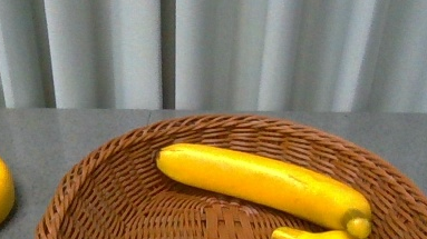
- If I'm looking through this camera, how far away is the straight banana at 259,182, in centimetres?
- 36.9 centimetres
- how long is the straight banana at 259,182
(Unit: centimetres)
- 17.8 centimetres
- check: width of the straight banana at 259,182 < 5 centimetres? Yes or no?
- yes
